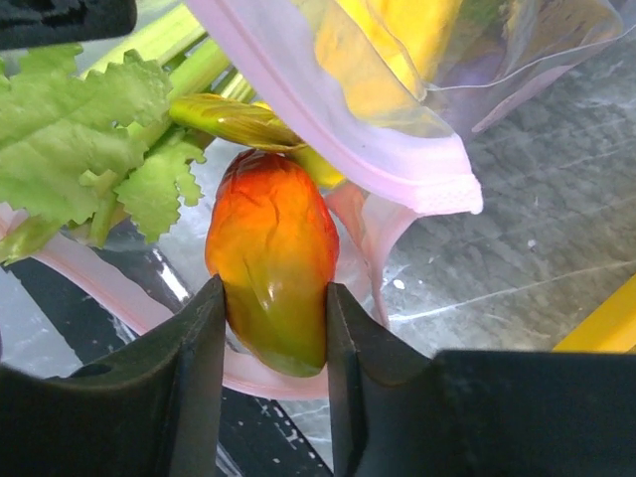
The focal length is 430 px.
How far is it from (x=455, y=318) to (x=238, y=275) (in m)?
0.23

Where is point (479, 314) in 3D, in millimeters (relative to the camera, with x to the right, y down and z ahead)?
(115, 54, 314)

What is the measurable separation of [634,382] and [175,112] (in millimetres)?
136

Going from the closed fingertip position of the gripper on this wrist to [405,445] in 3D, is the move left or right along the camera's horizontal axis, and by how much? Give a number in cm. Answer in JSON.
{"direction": "right", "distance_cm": 2.3}

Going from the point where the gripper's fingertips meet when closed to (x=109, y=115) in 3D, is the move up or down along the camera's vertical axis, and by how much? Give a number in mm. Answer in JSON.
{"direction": "up", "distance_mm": 52}

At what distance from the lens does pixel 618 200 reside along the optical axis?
0.29 m

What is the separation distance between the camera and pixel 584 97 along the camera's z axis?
291mm

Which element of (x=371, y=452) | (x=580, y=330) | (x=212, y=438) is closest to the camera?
(x=371, y=452)

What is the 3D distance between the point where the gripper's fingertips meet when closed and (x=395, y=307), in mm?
189

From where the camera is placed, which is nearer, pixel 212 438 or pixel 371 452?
pixel 371 452

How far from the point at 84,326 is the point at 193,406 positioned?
1.051 ft

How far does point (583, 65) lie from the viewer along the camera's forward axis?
0.29m

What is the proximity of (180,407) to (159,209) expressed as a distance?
74 mm

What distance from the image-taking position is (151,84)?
125 mm

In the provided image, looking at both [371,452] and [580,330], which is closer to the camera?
[371,452]

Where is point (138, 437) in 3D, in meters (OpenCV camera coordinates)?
(-0.024, 0.027, 0.057)

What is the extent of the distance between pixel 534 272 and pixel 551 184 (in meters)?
0.06

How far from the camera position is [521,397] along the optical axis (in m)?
0.03

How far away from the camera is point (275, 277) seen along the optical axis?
0.431 feet

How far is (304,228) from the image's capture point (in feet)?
0.45

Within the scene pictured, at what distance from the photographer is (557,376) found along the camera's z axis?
0.110 ft

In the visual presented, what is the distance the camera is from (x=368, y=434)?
6.5 cm

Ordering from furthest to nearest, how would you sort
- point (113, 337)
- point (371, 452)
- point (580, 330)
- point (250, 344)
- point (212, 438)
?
point (113, 337)
point (580, 330)
point (250, 344)
point (212, 438)
point (371, 452)

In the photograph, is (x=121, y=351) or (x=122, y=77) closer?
(x=121, y=351)

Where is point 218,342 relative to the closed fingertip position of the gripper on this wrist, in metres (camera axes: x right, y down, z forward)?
(-0.015, 0.010, -0.034)

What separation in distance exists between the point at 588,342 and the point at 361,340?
23.5 centimetres

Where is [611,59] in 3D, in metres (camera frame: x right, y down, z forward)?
(0.191, -0.117, 0.286)
